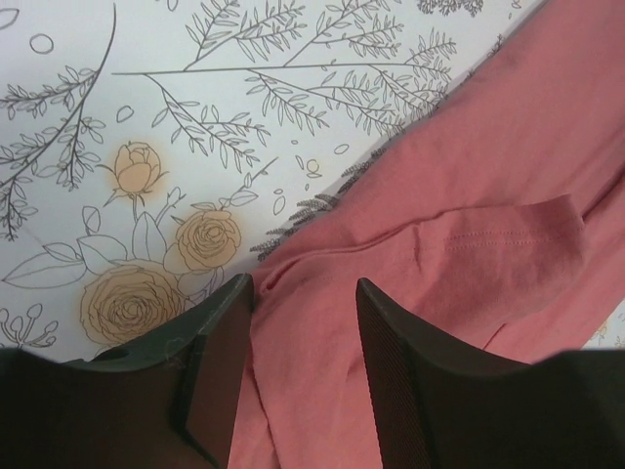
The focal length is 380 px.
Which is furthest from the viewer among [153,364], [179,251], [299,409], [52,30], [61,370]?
[299,409]

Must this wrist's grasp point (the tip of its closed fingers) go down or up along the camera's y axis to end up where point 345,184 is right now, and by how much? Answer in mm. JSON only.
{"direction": "up", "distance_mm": 44}

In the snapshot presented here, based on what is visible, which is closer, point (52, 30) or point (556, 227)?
point (52, 30)

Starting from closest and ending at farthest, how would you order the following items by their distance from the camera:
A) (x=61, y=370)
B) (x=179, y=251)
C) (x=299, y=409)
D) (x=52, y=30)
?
(x=61, y=370), (x=52, y=30), (x=179, y=251), (x=299, y=409)

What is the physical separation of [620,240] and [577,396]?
1.084ft

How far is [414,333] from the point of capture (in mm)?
89

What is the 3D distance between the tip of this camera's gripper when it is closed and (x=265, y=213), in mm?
39

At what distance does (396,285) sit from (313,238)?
5.9cm

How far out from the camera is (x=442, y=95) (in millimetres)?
196

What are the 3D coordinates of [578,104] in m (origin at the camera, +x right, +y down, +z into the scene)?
(0.172, -0.084, 0.238)

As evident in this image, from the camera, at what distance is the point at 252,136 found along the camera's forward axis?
0.520ft

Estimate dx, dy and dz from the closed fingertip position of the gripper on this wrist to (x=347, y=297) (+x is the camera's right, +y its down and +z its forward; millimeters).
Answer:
(22, 11, 36)

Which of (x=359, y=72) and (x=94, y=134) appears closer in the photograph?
(x=94, y=134)

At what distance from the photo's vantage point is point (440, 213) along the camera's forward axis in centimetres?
20.9

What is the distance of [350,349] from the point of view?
197mm

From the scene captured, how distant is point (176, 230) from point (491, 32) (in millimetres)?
188

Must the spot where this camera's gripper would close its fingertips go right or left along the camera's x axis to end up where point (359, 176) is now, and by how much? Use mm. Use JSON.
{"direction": "right", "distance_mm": 28}

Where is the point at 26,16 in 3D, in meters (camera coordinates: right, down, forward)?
(-0.087, -0.069, 0.118)

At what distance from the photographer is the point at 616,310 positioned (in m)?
0.340

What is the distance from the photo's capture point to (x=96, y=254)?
14.4 cm

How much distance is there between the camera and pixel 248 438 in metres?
0.183

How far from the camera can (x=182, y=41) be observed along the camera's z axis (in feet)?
0.454

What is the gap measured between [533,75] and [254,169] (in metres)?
0.167

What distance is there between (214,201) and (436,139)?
11.2cm

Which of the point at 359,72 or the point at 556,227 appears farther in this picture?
the point at 556,227

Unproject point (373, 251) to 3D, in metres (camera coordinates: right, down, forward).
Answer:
(0.032, 0.006, 0.181)

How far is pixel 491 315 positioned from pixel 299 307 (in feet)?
0.353
